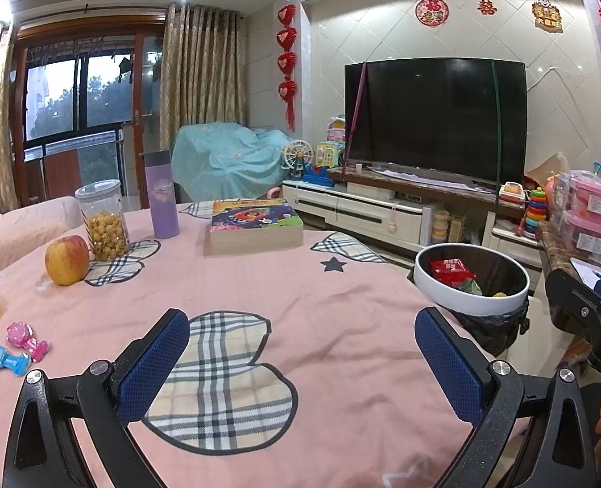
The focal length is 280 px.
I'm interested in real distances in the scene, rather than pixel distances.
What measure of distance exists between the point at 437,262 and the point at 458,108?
4.018 feet

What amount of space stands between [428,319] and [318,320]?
235 millimetres

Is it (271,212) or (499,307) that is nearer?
(499,307)

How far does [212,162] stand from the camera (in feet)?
6.653

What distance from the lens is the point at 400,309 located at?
335mm

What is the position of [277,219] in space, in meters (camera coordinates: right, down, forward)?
(-0.045, -0.048, 0.543)

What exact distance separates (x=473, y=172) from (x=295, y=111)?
156.1cm

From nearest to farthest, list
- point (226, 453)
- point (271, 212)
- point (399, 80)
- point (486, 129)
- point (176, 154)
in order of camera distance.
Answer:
point (226, 453) < point (271, 212) < point (486, 129) < point (399, 80) < point (176, 154)

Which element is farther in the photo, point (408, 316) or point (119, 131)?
point (119, 131)

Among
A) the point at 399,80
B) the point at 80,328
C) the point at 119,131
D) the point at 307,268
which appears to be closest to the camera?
the point at 80,328

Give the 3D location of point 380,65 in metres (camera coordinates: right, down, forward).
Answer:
(0.511, -1.126, 1.430)

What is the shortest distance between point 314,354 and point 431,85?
1.592m

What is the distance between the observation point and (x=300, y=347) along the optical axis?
0.277 m

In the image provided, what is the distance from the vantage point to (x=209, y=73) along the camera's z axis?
91.66 inches

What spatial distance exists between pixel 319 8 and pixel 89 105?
3.168m

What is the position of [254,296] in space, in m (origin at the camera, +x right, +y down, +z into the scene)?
(-0.062, 0.072, 0.369)

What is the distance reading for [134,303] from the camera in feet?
1.078

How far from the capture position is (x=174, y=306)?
332mm

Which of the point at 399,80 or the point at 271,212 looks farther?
the point at 399,80

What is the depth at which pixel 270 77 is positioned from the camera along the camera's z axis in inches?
94.26

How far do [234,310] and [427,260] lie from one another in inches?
12.77

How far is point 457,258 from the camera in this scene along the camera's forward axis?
18.03 inches

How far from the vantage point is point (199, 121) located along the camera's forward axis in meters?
2.482
